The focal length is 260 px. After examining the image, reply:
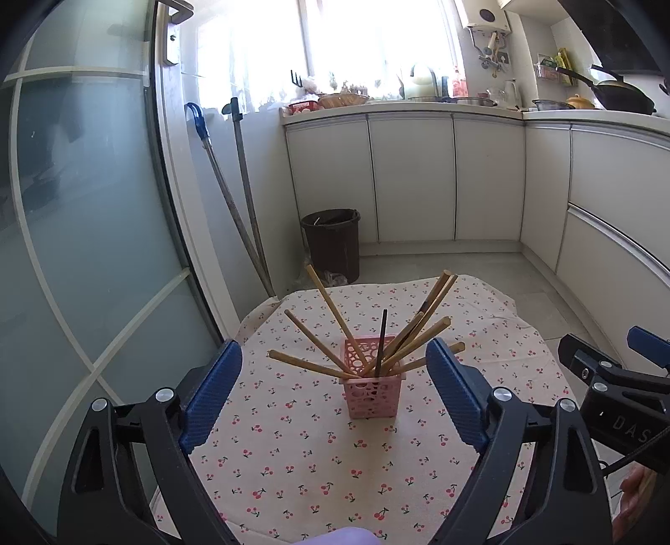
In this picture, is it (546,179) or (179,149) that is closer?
(179,149)

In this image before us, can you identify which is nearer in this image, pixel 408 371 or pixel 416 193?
pixel 408 371

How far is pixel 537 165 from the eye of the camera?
0.857 metres

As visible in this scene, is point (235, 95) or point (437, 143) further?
point (437, 143)

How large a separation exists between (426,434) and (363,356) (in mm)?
144

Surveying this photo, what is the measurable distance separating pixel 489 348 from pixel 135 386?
0.574 meters

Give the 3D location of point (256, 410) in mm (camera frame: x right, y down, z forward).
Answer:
(-124, 214, 353)

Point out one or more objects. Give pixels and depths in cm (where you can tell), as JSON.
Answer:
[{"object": "frosted glass door", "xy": [84, 252]}, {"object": "white cabinets", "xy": [419, 176], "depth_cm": 111.9}, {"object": "dark brown bin", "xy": [333, 243], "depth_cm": 105.5}]

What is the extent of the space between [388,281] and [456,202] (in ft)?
1.716

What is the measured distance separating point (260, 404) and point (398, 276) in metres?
0.931

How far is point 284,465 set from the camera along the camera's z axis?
266 millimetres

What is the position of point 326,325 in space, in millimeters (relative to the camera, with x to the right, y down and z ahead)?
(-17, 105, 519)

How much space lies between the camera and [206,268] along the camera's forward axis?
1.479 feet

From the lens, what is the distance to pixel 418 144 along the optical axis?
1.045m

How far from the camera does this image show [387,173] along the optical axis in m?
1.140

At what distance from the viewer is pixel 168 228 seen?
0.375m

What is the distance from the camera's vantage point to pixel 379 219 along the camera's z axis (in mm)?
1260

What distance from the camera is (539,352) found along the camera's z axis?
1.151 feet
